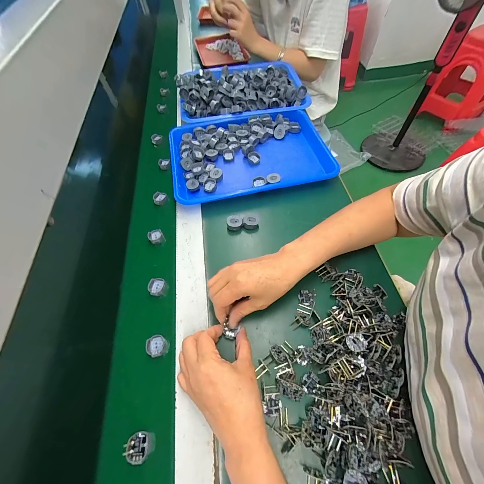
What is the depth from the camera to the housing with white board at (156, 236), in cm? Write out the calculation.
Edge pixels: (148, 240), (163, 234)
Real span across the line of sight ≈ 3.1 cm
Span in pixels = √((163 − 148)² + (240 − 234)²) = 16 px
Focal length ≈ 230 px
Distance = focal length × real span / span in pixels = 230 × 3.1 / 16 = 44.6 cm
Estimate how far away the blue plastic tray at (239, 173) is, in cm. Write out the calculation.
Edge pixels: (173, 189), (336, 159)
Real span across the line of sight ≈ 36.5 cm
Span in pixels = √((336 − 173)² + (189 − 159)²) = 166 px
Distance = focal length × real span / span in pixels = 230 × 36.5 / 166 = 50.6 cm
